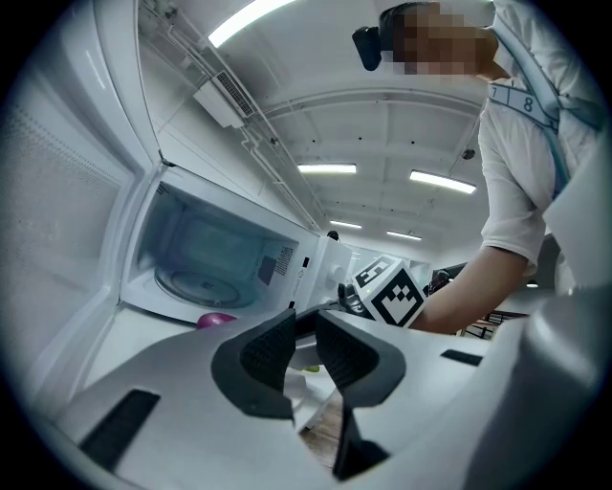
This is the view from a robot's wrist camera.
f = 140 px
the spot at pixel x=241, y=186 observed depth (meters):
3.14
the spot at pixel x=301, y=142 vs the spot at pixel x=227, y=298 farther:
spot at pixel x=301, y=142
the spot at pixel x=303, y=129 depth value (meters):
2.68
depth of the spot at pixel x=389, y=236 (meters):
5.40
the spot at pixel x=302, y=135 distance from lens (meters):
2.86
